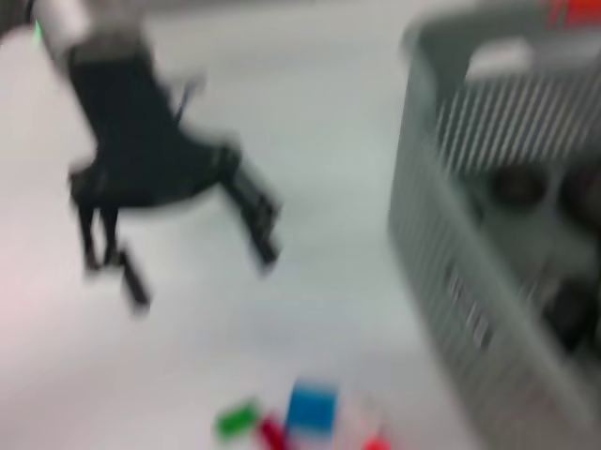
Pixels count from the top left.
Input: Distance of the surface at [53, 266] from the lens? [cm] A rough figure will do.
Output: It's 48 cm away.
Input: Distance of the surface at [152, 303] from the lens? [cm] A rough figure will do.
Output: It's 46 cm away.
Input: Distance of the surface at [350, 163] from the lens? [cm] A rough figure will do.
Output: It's 56 cm away.
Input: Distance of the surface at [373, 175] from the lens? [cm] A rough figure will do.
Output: It's 55 cm away.
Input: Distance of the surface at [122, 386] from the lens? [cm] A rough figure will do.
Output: It's 41 cm away.
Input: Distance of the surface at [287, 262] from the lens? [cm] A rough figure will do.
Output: It's 48 cm away.
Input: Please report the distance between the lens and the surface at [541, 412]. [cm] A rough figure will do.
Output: 27 cm or so.
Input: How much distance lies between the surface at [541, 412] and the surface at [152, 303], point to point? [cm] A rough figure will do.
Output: They're about 30 cm apart.
